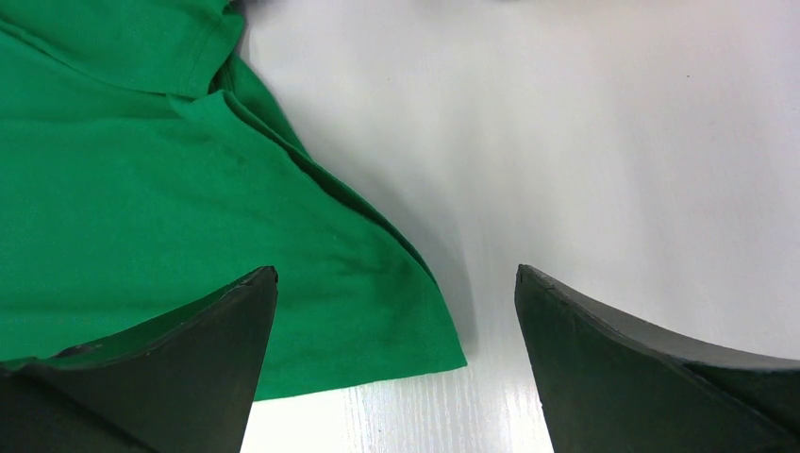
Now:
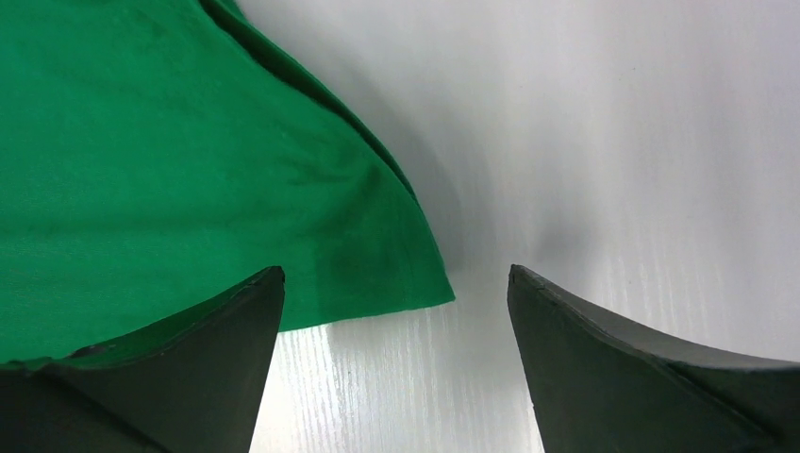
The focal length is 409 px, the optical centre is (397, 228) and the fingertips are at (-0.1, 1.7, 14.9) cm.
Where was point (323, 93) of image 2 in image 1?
[368, 211]
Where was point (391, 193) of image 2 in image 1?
[418, 281]
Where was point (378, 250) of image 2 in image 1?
[407, 325]
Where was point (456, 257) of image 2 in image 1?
[468, 331]
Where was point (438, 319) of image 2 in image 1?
[452, 386]
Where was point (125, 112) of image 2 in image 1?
[212, 219]
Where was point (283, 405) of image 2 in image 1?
out of view
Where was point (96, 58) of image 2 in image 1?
[193, 180]
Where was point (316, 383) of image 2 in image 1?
[352, 440]
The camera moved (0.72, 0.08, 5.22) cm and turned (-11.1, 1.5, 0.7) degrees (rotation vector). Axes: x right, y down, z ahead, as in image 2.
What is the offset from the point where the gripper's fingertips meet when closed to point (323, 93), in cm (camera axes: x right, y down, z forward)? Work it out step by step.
Same point in image 1: (368, 211)
Lens distortion: small
Corrected for the turn = (368, 211) rotated by (11.1, -1.5, -0.7) degrees = (356, 130)
Shift in y = 130 − 93 = 37 px
Pixels from centre = 130 − 228 = -98 px
Depth = (focal length × move down − pixels from centre × move ahead) / shift = (409 × 0.08 − (-98) × 5.22) / 37 = (32.72 − (-511.56)) / 37 = 544.28 / 37 = 14.7 cm
Right of the camera = (x − centre x) × depth / focal length = (323 − 397) × 14.7 / 409 = -2.7 cm
Down from the camera = (y − centre y) × depth / focal length = (93 − 228) × 14.7 / 409 = -4.9 cm
Offset = (right, down, depth) − fingertips = (-2.7, -4.9, 14.7) − (-0.1, 1.7, 14.9) = (-2.6, -6.6, -0.2) cm
Between the fingers? no
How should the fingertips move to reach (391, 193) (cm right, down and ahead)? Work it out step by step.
Same point in image 1: (418, 281)
Lens distortion: small, but the parallax is too slight for a reliable depth
Estimated depth ≈ 16.4 cm
Right of the camera = (x − centre x) × depth / focal length = (391 − 397) × 16.4 / 409 = -0.2 cm
Down from the camera = (y − centre y) × depth / focal length = (193 − 228) × 16.4 / 409 = -1.4 cm
Offset = (right, down, depth) − fingertips = (-0.2, -1.4, 16.4) − (-0.1, 1.7, 14.9) = (-0.1, -3.1, 1.5) cm
Between the fingers? no
